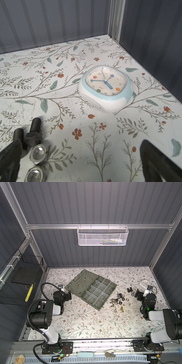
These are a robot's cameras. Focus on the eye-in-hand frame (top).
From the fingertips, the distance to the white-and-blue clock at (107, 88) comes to 145 millimetres.
